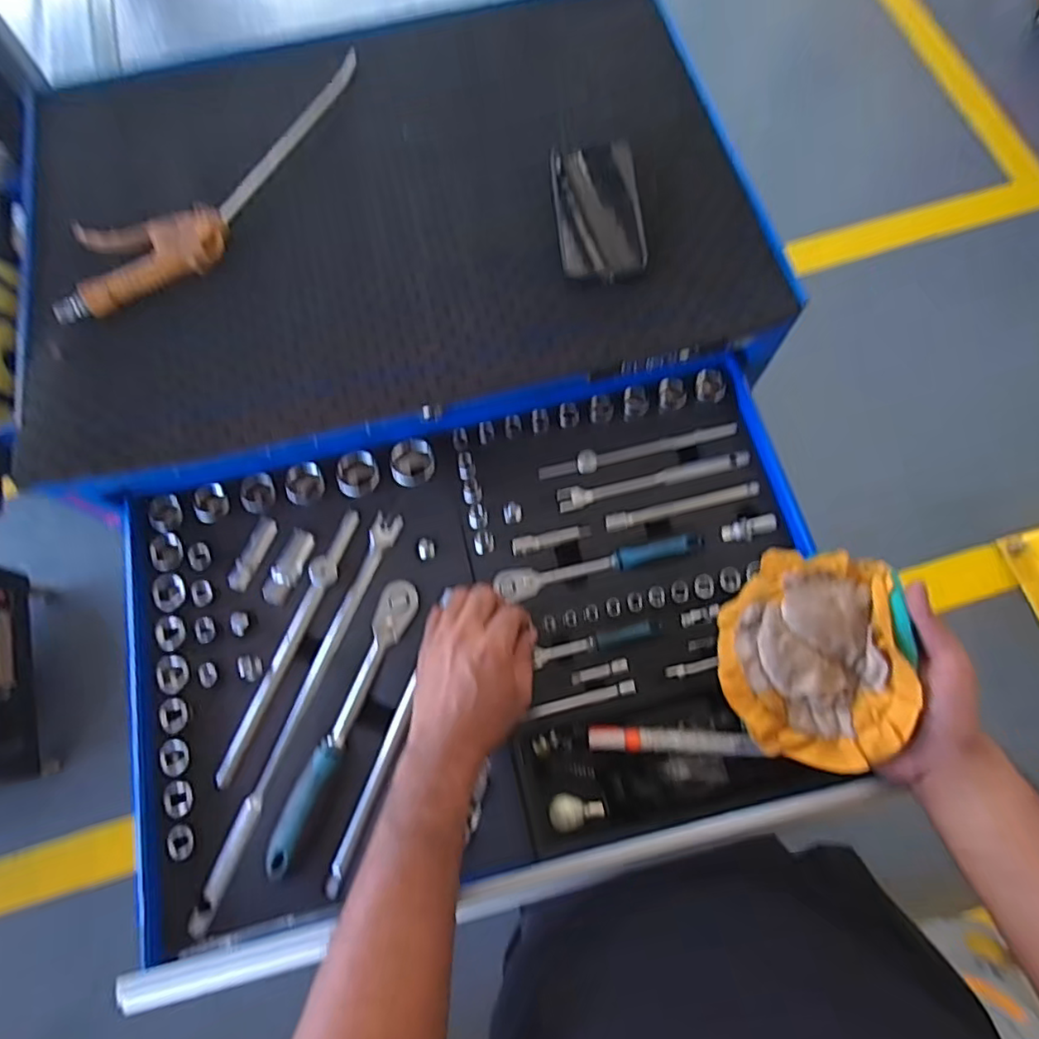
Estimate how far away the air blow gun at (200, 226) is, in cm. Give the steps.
Edges: (56, 319), (355, 52)
Actual size parallel to the image plane: about 38.8 cm
Size in pixels = sqrt((355 - 56)^2 + (319 - 52)^2) = 401 px
Focal length: about 610 px
Depth = focal length * actual size / size in pixels = 610 * 38.8 / 401 = 59.0 cm
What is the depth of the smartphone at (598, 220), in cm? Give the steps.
Edges: (589, 147), (607, 282)
Actual size parallel to the image plane: about 12.4 cm
Size in pixels = sqrt((607 - 589)^2 + (282 - 147)^2) = 136 px
Depth = focal length * actual size / size in pixels = 610 * 12.4 / 136 = 55.6 cm
